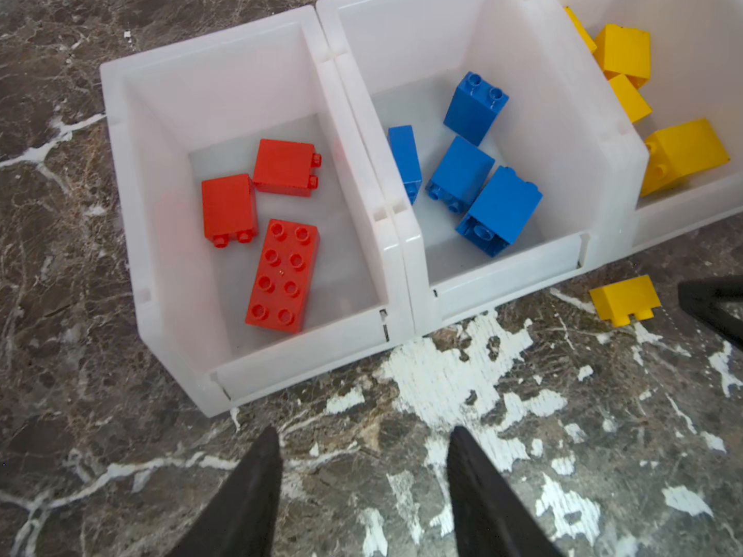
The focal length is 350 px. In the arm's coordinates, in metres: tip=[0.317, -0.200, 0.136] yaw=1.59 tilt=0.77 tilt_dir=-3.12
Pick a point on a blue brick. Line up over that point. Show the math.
Blue brick: at (501, 212)
Where the gripper would land: (358, 402)
Gap right in the image ≈ 0.086 m
Gap up in the image ≈ 0.102 m
Image right, in the arm's axes = (cos(yaw), sin(yaw)) = (cos(1.59), sin(1.59)) = (-0.019, 1.000)
Image up, in the arm's axes = (-sin(yaw), cos(yaw)) = (-1.000, -0.019)
Move = gap right × image right + gap up × image up = 0.086 × (-0.019, 1.000) + 0.102 × (-1.000, -0.019) = (-0.104, 0.084) m
Goal = tip + move = (0.317, -0.200) + (-0.104, 0.084) = (0.213, -0.116) m
Distance to move = √((-0.104)² + 0.084²) = 0.134 m
Lined up to begin with (within 0.02 m)? 0.134 ≥ 0.02, so no
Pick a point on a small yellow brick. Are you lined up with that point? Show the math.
Small yellow brick: at (687, 149)
Where the gripper would land: (358, 402)
Gap right in the image ≈ 0.212 m
Gap up in the image ≈ 0.143 m
Image right, in the arm's axes = (cos(yaw), sin(yaw)) = (cos(1.59), sin(1.59)) = (-0.019, 1.000)
Image up, in the arm's axes = (-sin(yaw), cos(yaw)) = (-1.000, -0.019)
Move = gap right × image right + gap up × image up = 0.212 × (-0.019, 1.000) + 0.143 × (-1.000, -0.019) = (-0.147, 0.209) m
Goal = tip + move = (0.317, -0.200) + (-0.147, 0.209) = (0.170, 0.009) m
Distance to move = √((-0.147)² + 0.209²) = 0.256 m
Lined up (within 0.02 m)? 0.256 ≥ 0.02, so no
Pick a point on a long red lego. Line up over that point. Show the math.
Long red lego: at (277, 306)
Where the gripper would land: (358, 402)
Gap right in the image ≈ -0.050 m
Gap up in the image ≈ 0.052 m
Image right, in the arm's axes = (cos(yaw), sin(yaw)) = (cos(1.59), sin(1.59)) = (-0.019, 1.000)
Image up, in the arm's axes = (-sin(yaw), cos(yaw)) = (-1.000, -0.019)
Move = gap right × image right + gap up × image up = -0.050 × (-0.019, 1.000) + 0.052 × (-1.000, -0.019) = (-0.051, -0.051) m
Goal = tip + move = (0.317, -0.200) + (-0.051, -0.051) = (0.266, -0.251) m
Distance to move = √((-0.051)² + (-0.051)²) = 0.072 m
Lined up to begin with (within 0.02 m)? 0.072 ≥ 0.02, so no
